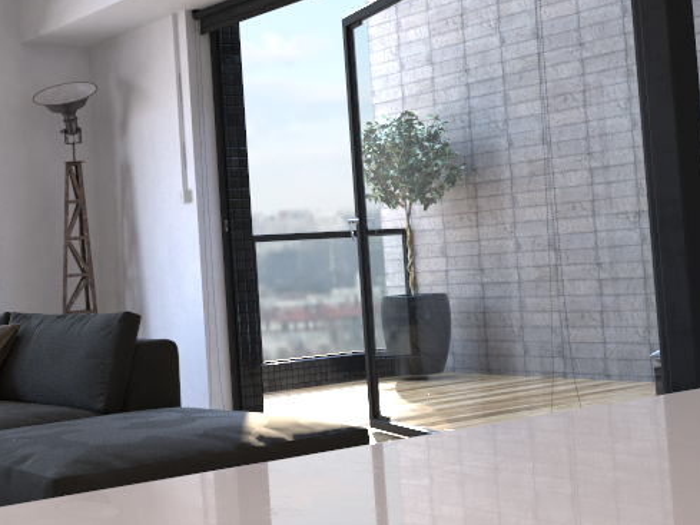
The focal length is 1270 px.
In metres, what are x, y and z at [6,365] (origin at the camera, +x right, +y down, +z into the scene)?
(-1.33, 0.40, 4.86)

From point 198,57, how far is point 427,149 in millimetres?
1205

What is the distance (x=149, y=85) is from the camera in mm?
6208

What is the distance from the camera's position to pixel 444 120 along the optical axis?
215 inches

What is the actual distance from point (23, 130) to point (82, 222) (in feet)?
1.88

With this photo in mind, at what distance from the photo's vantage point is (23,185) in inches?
253

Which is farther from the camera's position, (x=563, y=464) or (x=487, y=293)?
(x=487, y=293)

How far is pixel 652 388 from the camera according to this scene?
4.24 m

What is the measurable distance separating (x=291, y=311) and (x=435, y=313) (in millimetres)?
3296

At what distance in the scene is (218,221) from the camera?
5999 millimetres

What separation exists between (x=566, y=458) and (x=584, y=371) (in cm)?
399

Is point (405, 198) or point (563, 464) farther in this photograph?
point (405, 198)

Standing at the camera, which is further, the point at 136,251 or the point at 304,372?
the point at 304,372

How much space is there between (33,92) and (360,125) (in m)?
1.72

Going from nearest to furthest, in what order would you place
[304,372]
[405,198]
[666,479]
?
[666,479] → [405,198] → [304,372]

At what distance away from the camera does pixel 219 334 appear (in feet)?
19.6

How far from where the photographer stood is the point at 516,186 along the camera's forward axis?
4943 mm

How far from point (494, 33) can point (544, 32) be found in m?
0.37

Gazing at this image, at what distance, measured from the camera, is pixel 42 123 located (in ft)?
21.3

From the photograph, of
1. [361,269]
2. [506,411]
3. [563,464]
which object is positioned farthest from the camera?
[361,269]

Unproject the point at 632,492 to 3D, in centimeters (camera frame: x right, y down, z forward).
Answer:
(12, 10, 58)

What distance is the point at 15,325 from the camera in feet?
15.9

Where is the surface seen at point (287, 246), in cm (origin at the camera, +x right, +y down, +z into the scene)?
(-44, -11, 886)
